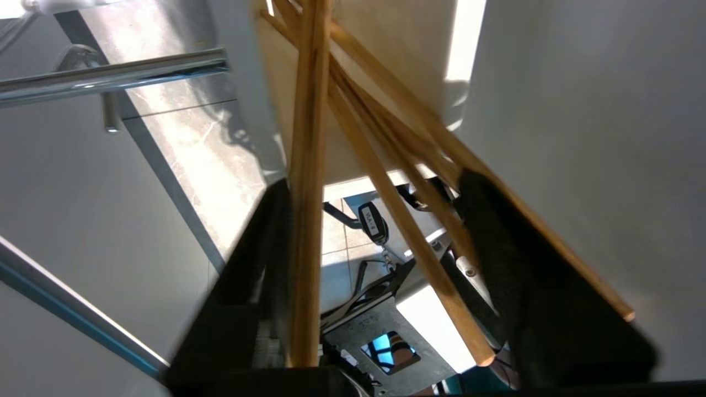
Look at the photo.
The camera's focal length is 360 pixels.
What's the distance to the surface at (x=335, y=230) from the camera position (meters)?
1.033 m, roughly.
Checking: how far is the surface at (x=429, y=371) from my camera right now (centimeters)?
Somewhere near 42.4 cm.
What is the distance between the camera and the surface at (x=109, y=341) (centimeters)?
44.2 cm, roughly.
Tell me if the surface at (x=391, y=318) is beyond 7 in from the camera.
yep
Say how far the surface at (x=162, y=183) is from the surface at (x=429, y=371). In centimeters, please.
Looks like 64.2 cm.
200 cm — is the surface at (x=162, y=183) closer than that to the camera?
yep
